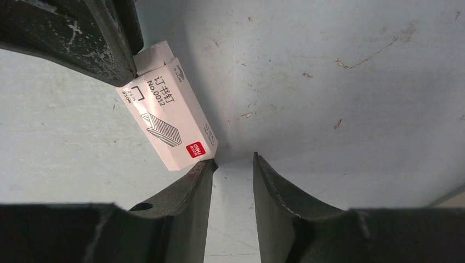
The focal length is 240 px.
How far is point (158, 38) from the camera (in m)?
0.116
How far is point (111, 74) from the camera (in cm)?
9.3
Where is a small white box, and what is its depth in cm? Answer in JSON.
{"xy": [159, 98], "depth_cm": 11.1}
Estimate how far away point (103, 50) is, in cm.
8.1
